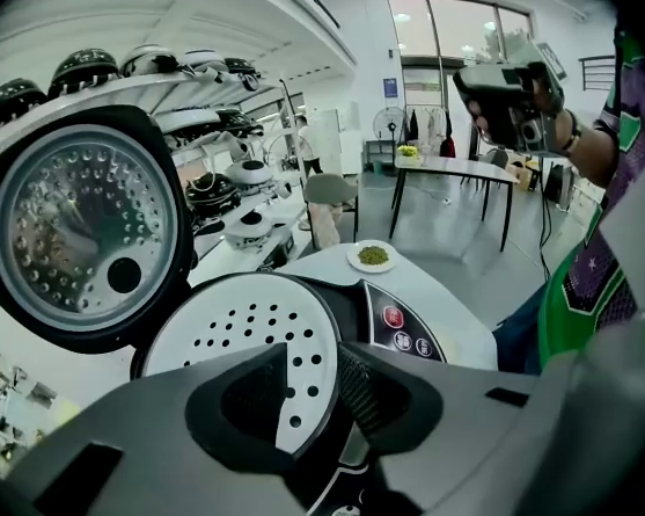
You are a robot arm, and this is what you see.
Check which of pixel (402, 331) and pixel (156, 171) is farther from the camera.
Pixel (156, 171)
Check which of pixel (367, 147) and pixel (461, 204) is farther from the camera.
Pixel (367, 147)
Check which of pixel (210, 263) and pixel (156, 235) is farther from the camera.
Pixel (210, 263)
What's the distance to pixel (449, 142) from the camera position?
3.11m
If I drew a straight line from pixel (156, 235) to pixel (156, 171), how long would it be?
0.09m
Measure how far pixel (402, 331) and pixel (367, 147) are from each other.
4.74m
